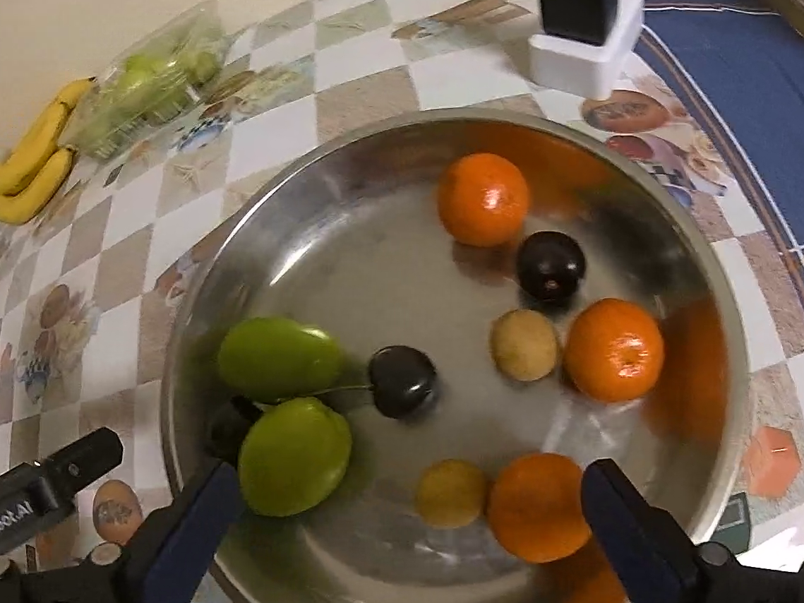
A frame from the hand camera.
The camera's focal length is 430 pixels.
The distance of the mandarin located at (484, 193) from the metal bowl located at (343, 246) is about 0.078 m.
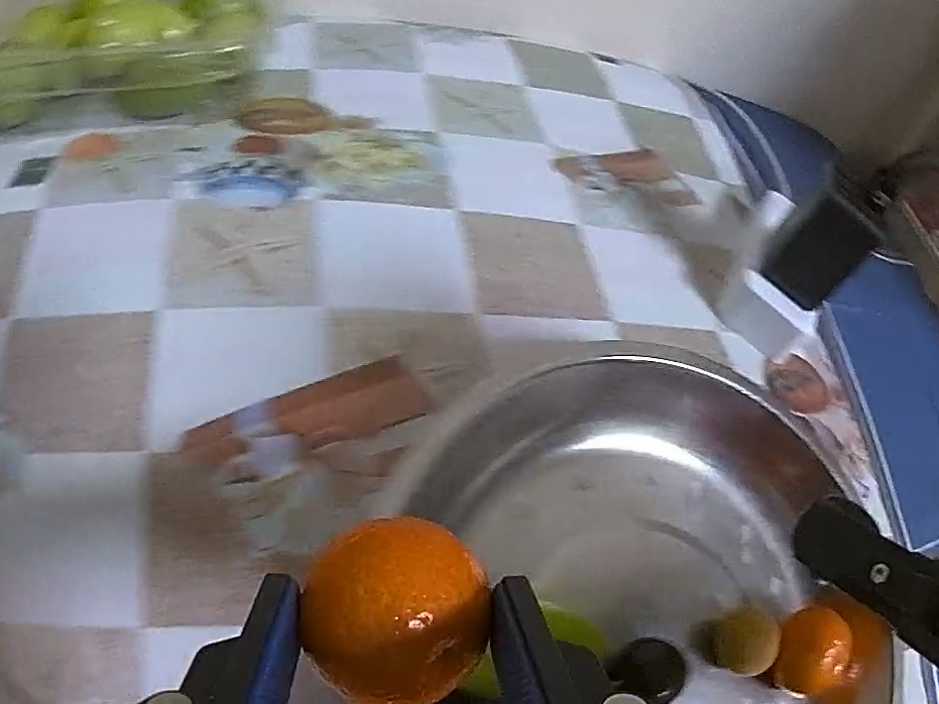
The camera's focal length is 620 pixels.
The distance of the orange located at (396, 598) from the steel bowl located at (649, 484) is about 0.162 m.
